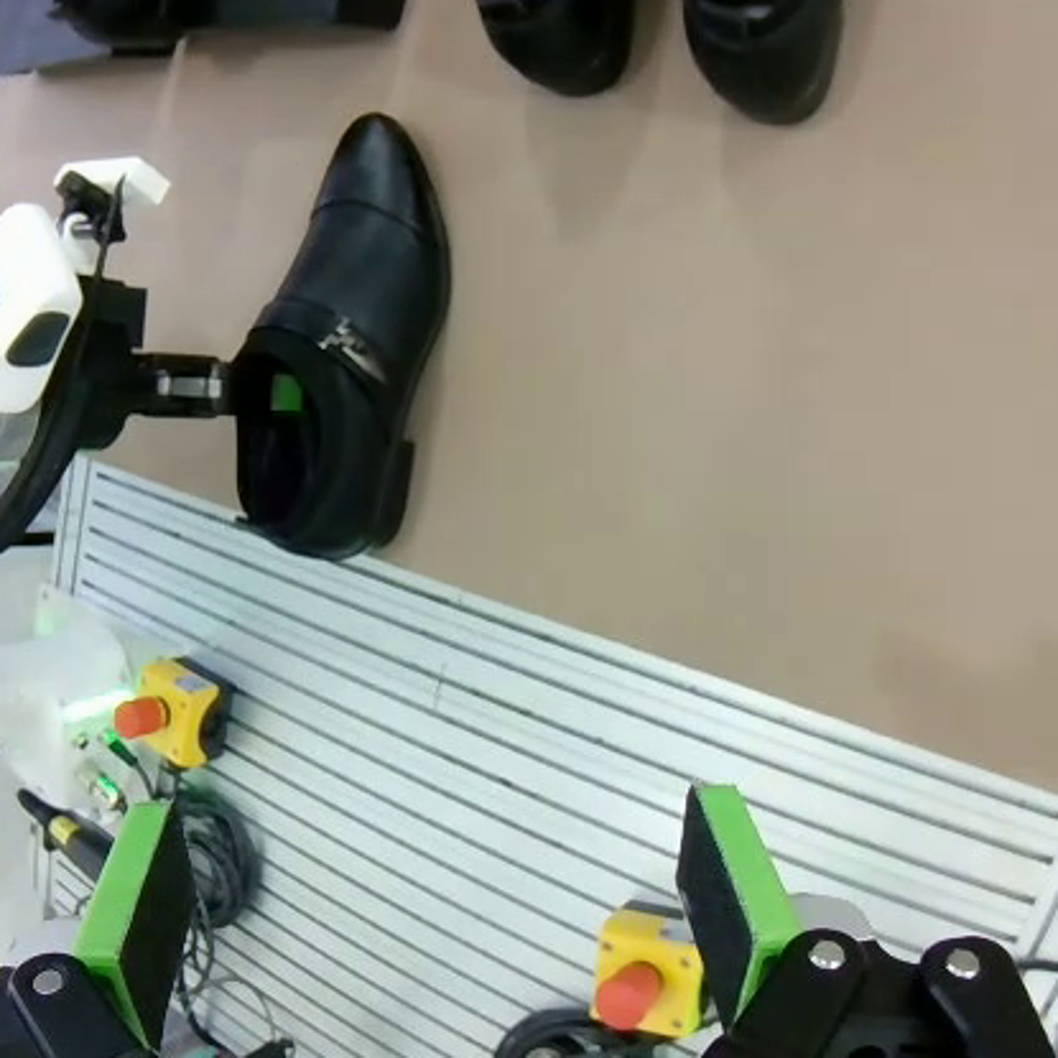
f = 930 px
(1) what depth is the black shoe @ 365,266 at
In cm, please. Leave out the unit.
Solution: 51.4
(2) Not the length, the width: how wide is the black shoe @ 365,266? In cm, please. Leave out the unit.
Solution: 10.3
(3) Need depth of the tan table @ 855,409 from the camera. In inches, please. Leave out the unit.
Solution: 16.5
